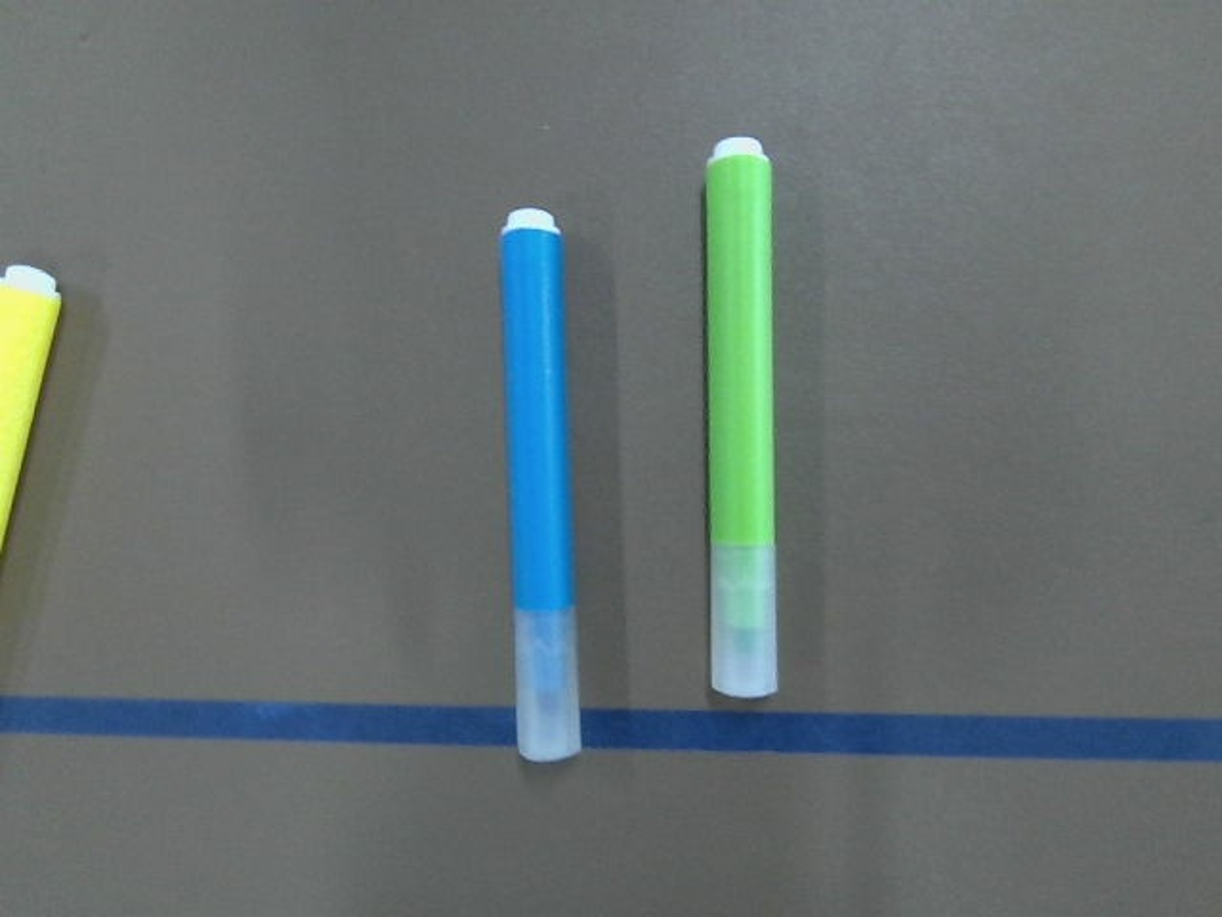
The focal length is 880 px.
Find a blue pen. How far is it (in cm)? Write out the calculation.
Position in the image: (531, 247)
Endpoints: (530, 208), (549, 758)
Size in pixels = √((549 - 530)² + (758 - 208)²) = 550 px
Physical size ≈ 13.5 cm
Distance = focal length · physical size / size in pixels = 880 · 13.5 / 550 = 21.6 cm
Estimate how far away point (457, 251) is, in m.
0.233
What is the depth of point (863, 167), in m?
0.221
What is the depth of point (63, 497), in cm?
24.3
